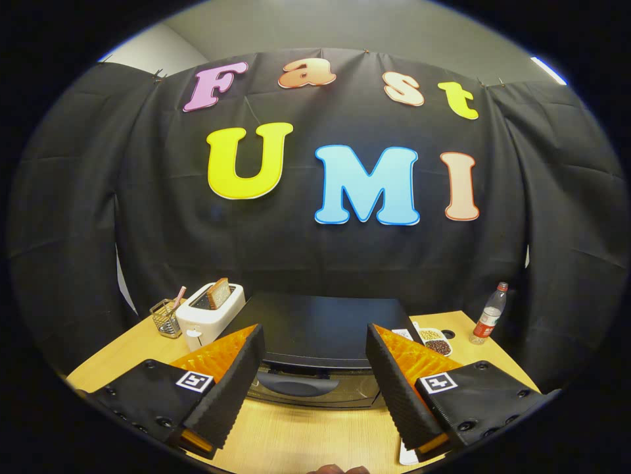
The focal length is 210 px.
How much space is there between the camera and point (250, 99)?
0.611 meters

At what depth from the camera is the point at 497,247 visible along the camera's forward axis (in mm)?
616

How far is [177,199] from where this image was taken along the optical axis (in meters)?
0.657

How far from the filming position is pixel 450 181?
63.2cm

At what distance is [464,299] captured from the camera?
693mm

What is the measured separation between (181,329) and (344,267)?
525mm

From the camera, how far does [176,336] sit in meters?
0.435

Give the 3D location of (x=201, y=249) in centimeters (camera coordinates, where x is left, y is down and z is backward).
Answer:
(40.9, 5.1, -67.9)

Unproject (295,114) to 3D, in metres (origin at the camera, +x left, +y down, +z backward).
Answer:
(0.074, -0.490, -0.621)

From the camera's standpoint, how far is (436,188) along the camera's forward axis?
25.16 inches

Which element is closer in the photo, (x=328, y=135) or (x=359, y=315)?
(x=359, y=315)

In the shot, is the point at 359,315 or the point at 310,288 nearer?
the point at 359,315

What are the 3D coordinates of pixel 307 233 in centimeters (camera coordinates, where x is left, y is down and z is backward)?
(2.6, -1.3, -66.9)

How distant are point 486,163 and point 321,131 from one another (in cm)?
68.9

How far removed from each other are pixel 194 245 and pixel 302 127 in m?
0.606

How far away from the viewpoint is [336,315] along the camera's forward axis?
0.363m

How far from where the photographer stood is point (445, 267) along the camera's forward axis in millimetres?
675

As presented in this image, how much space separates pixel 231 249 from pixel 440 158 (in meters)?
0.832

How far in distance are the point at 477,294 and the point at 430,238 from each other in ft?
1.294

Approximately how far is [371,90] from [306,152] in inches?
16.16
